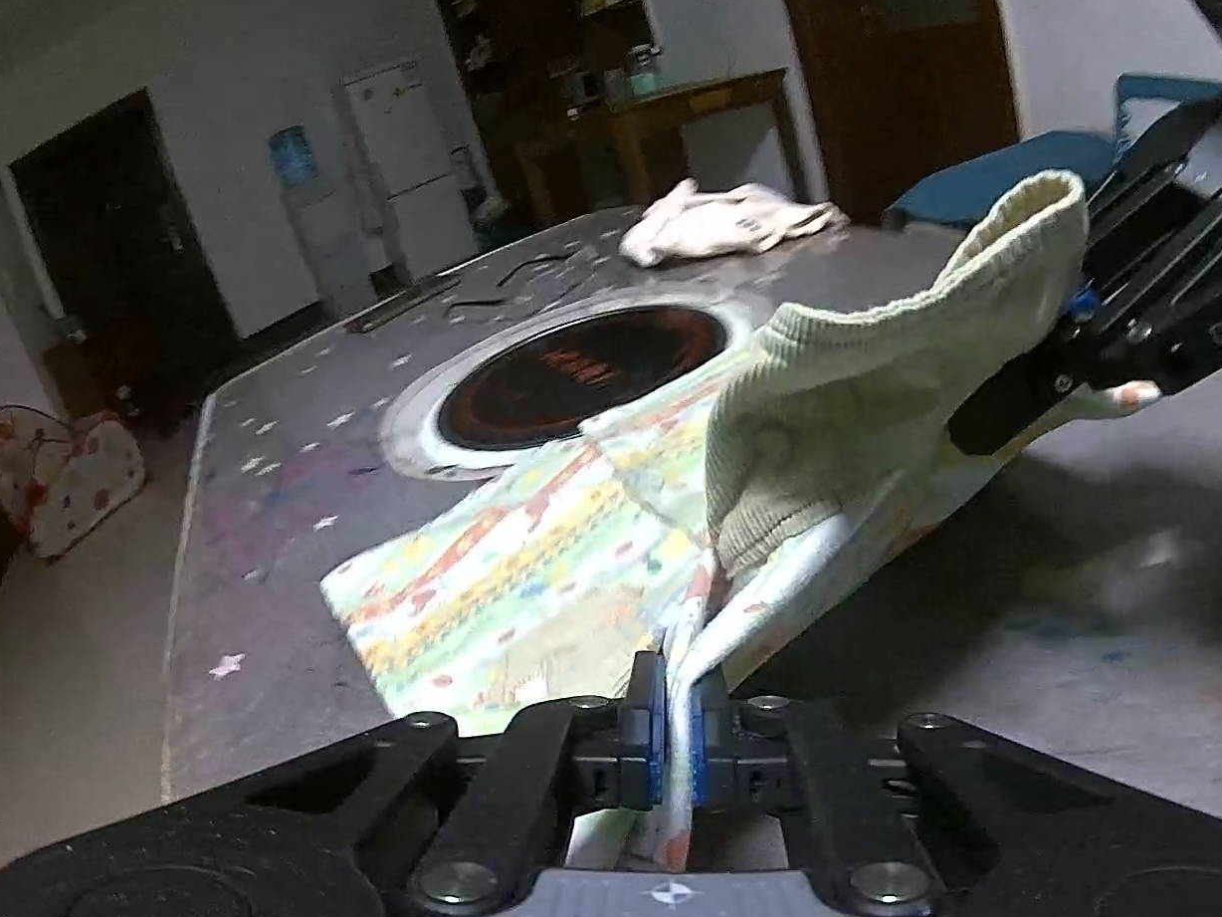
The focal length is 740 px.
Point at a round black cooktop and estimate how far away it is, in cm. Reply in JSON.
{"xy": [562, 376], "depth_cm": 56.6}
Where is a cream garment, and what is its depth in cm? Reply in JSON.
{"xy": [750, 219], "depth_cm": 72.3}
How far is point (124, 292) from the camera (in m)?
3.64
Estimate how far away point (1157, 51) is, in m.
1.30
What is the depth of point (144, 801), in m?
1.18
